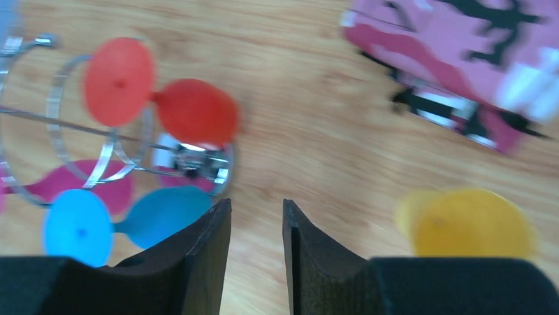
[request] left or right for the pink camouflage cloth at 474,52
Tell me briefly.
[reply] right
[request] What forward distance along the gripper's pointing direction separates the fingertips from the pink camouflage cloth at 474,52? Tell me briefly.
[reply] 22.0 cm in the pointing direction.
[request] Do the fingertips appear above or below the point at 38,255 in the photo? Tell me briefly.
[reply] The fingertips appear above the point at 38,255 in the photo.
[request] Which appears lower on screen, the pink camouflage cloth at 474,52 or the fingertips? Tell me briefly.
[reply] The fingertips are lower in the camera image.
